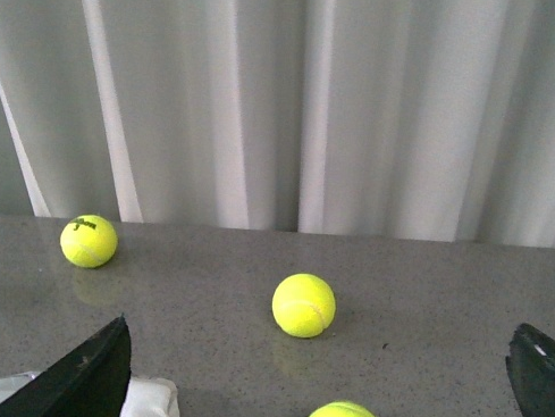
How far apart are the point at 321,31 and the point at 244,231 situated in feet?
1.005

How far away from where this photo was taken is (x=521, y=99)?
60.4 cm

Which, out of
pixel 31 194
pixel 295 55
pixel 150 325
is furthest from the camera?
pixel 31 194

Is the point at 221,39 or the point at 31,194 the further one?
the point at 31,194

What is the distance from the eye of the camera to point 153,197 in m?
0.700

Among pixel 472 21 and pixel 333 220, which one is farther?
pixel 333 220

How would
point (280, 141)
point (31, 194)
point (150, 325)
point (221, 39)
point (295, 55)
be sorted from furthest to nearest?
point (31, 194) > point (280, 141) > point (295, 55) > point (221, 39) > point (150, 325)

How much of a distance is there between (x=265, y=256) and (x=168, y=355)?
0.705 ft

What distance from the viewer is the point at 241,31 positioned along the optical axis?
547 millimetres

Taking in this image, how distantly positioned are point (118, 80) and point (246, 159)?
0.197 metres

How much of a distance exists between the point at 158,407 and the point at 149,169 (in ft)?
1.353

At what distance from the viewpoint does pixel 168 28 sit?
23.15 inches

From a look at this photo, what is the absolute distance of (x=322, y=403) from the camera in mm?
409

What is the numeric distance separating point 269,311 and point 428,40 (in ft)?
1.252

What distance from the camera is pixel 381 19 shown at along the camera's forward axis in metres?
0.553

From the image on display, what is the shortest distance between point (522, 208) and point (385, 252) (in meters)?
0.213

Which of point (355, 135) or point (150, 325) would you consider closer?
point (150, 325)

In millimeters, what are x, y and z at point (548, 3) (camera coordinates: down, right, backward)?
(-240, 320, -543)

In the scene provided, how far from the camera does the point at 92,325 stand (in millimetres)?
502

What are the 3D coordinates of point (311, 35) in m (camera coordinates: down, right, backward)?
(-0.211, 0.042, -0.563)

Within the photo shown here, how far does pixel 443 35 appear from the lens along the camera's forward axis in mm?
551

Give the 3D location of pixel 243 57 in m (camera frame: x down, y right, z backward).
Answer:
(-0.185, -0.042, -0.564)

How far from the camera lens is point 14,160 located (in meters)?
0.713
